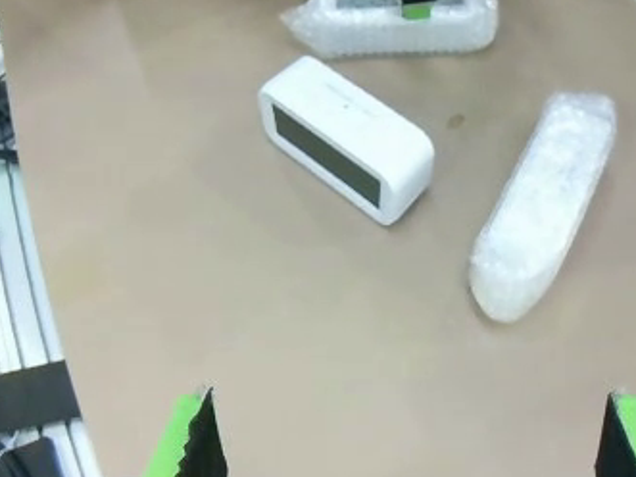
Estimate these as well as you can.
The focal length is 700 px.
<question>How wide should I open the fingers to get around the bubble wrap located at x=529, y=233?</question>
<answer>2.1in</answer>
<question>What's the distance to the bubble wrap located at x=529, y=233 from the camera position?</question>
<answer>17.0in</answer>
